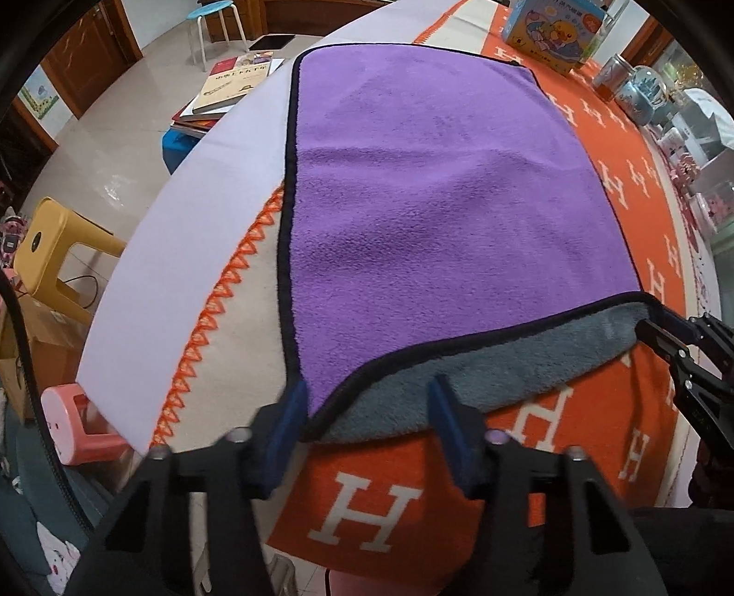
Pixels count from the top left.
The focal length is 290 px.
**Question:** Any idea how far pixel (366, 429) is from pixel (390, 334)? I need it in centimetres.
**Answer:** roughly 4.7 centimetres

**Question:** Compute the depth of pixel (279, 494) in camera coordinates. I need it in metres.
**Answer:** roughly 0.114 metres

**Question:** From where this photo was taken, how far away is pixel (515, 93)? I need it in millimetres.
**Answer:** roughly 212 millimetres

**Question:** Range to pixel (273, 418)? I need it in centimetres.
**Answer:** roughly 8.5 centimetres

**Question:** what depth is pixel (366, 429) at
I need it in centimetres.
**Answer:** roughly 10.9 centimetres

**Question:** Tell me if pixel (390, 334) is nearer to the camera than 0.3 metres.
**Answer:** yes

